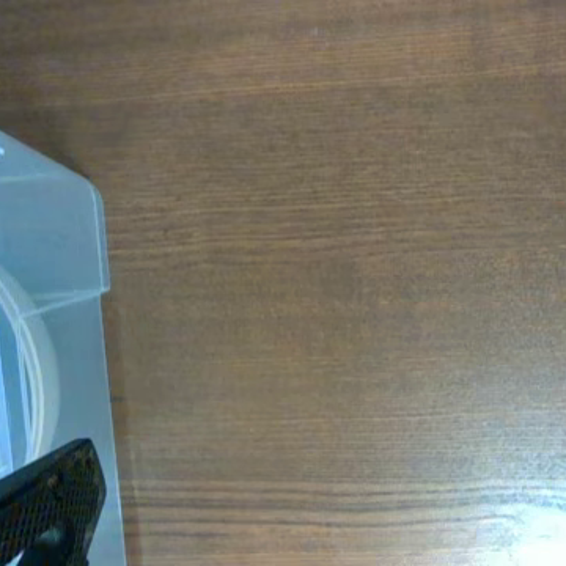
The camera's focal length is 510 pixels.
Fingertips: closer than 40 centimeters to the container at (10, 290)?
a) Yes
b) No
Answer: a)
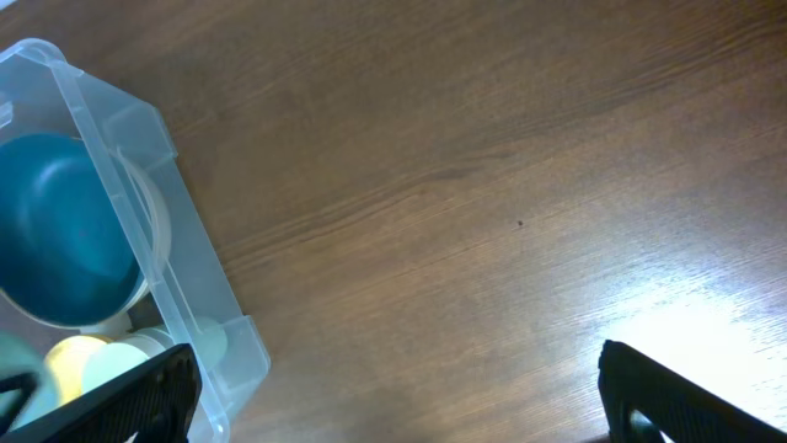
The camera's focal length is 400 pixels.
Fingertips: closer than 70 centimeters to the container at (47, 80)?
a) Yes
b) No
Answer: a)
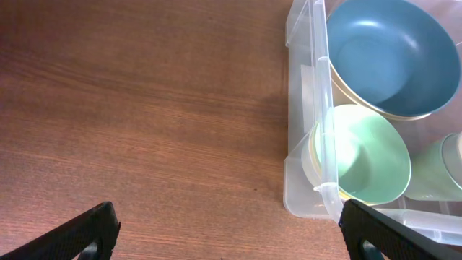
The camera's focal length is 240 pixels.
Fingertips: closer than 9.1 centimeters to the container at (432, 217)?
a) No
b) Yes
Answer: a)
